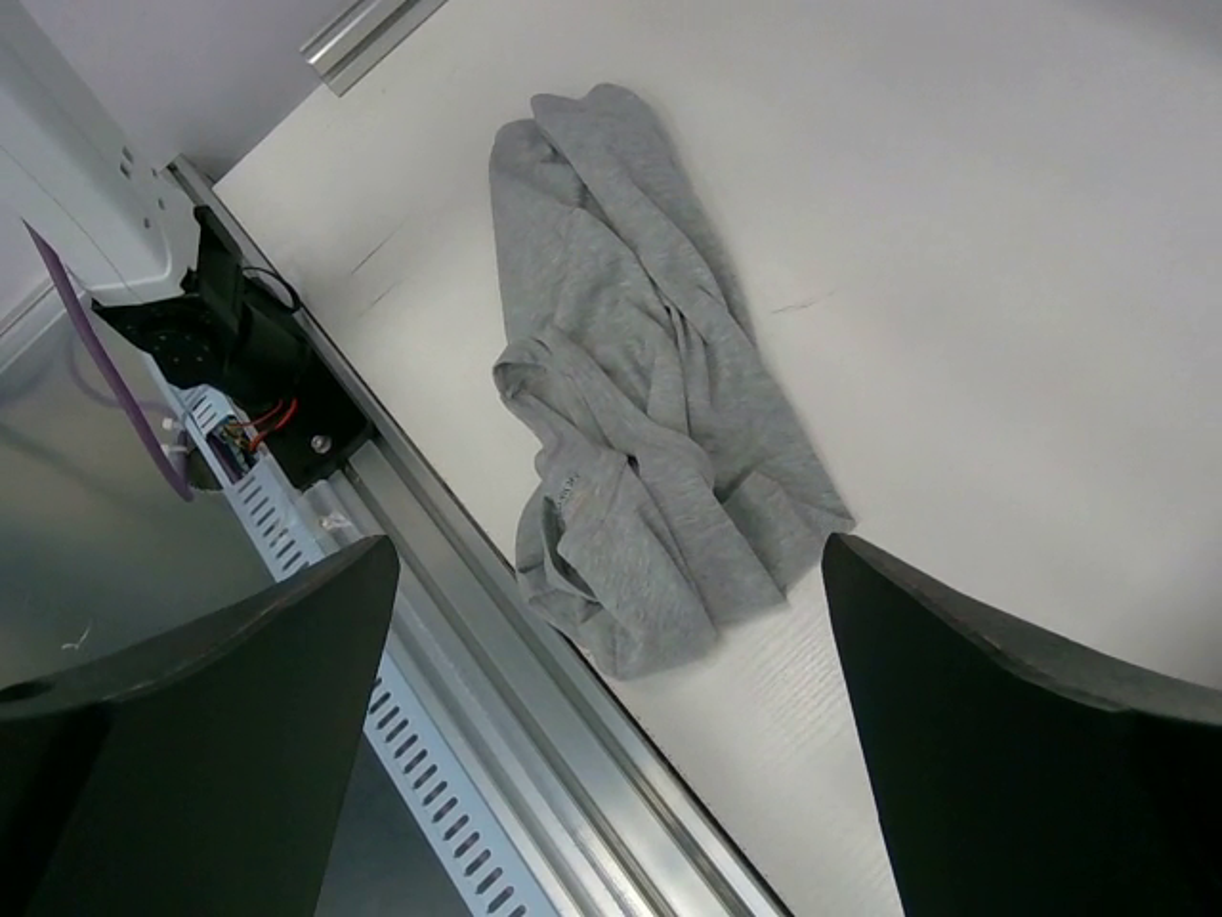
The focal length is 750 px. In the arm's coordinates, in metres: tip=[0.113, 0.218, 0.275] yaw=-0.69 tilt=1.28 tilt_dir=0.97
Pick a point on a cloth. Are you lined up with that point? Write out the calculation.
Cloth: pixel (684, 501)
Going straight down, the gripper lands at: (764, 687)
Gap right in the image: about -0.025 m
Gap up in the image: about 0.084 m
Image right, in the arm's axes = (cos(yaw), sin(yaw)) = (cos(-0.69), sin(-0.69)) = (0.771, -0.637)
Image up, in the arm's axes = (-sin(yaw), cos(yaw)) = (0.637, 0.771)
Move = gap right * image right + gap up * image up = -0.025 * (0.771, -0.637) + 0.084 * (0.637, 0.771) = (0.034, 0.081) m
New position = tip + move = (0.113, 0.218) + (0.034, 0.081) = (0.147, 0.299) m
Distance to move = sqrt(0.034^2 + 0.081^2) = 0.088 m
Lined up (within 0.02 m)? 0.088 >= 0.02, so no
